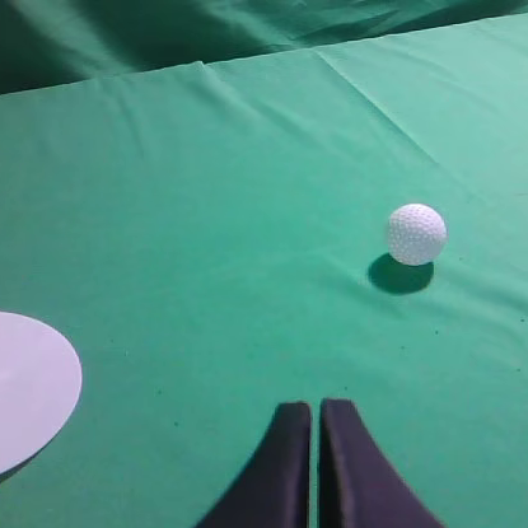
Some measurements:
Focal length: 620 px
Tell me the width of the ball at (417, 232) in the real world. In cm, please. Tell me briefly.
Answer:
The ball at (417, 232): about 4 cm.
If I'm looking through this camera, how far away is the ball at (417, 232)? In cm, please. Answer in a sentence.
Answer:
I'd say 39 cm.
